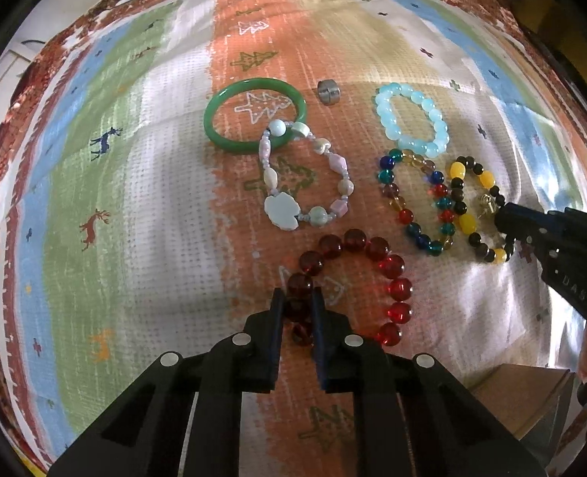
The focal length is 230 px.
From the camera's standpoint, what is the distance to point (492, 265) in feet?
0.400

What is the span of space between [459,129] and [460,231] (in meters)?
0.095

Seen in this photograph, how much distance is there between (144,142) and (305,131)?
0.395ft

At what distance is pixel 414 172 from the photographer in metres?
0.137

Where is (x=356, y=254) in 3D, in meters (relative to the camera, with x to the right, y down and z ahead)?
(0.035, 0.008, 0.124)

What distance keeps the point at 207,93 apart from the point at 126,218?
11.4cm

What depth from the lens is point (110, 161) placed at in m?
0.137

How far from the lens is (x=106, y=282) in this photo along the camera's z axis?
11.5 cm

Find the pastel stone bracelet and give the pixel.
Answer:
(344, 167)

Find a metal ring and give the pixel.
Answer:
(328, 91)

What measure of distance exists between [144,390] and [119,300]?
89 mm

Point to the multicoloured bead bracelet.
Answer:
(417, 201)

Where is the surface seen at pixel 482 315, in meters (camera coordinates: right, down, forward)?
(0.128, 0.052, 0.114)

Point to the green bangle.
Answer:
[213,114]

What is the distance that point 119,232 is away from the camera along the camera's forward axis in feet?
0.405

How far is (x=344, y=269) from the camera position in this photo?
123mm

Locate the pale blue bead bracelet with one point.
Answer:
[384, 110]

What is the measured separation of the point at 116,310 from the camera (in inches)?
4.37

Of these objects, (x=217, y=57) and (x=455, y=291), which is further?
(x=217, y=57)

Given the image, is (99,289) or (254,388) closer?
(254,388)

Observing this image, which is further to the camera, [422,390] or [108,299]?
[108,299]

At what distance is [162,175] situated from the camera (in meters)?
0.134

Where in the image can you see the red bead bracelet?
(384, 266)
